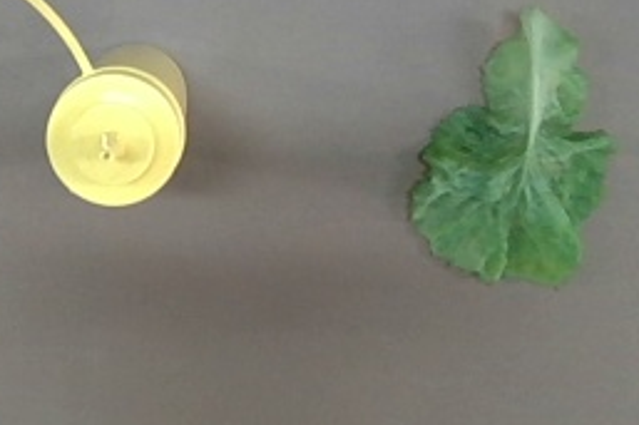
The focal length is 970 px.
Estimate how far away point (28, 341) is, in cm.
62.2
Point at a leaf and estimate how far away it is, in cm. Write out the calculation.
Position in the image: (518, 162)
Endpoints: (476, 275), (563, 31)
Size in the image = √((563 − 476)² + (275 − 31)²) = 259 px
Actual size ≈ 15.9 cm
Depth = focal length × actual size / size in the image = 970 × 15.9 / 259 = 59.5 cm
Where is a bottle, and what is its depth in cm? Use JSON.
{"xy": [115, 130], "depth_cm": 43.4}
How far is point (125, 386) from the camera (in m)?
0.625
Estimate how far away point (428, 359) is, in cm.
61.8
